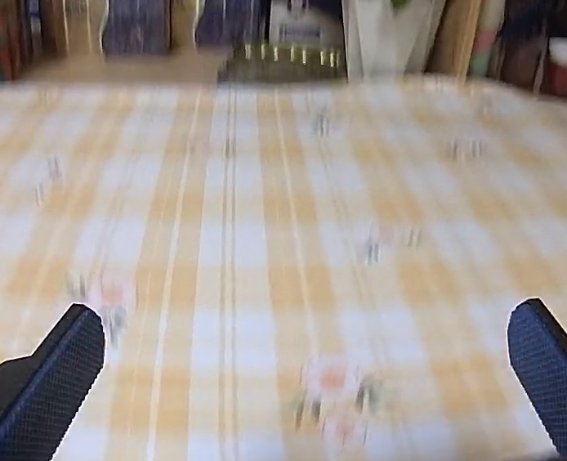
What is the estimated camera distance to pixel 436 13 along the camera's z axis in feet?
2.292

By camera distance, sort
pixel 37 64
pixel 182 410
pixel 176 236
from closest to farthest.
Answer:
1. pixel 182 410
2. pixel 176 236
3. pixel 37 64

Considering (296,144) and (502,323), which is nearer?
(502,323)

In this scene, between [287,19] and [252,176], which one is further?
[287,19]

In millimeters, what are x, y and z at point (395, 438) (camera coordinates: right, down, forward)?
(67, 131, 290)

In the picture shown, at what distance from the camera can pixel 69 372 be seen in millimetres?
96

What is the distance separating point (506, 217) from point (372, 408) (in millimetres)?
274

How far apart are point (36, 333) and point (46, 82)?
1.848 ft

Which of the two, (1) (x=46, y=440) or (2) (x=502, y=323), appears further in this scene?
(2) (x=502, y=323)

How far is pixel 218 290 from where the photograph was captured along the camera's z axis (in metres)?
0.383

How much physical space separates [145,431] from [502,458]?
0.723 feet

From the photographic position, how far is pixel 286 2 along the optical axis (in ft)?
2.926

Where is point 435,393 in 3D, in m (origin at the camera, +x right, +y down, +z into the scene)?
(0.100, 0.113, 0.318)

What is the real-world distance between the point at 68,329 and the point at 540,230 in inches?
18.90

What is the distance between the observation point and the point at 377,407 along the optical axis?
30.9cm

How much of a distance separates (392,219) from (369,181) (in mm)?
65

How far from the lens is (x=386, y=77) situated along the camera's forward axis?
75.5cm

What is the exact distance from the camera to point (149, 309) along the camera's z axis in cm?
36.1

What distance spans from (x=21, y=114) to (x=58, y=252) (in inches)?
11.58

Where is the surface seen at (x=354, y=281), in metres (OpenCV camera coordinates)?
(0.057, 0.042, 0.401)

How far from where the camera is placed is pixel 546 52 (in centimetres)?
78.7

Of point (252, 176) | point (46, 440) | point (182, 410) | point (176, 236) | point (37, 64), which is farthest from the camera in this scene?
point (37, 64)

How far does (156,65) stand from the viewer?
2.694 ft
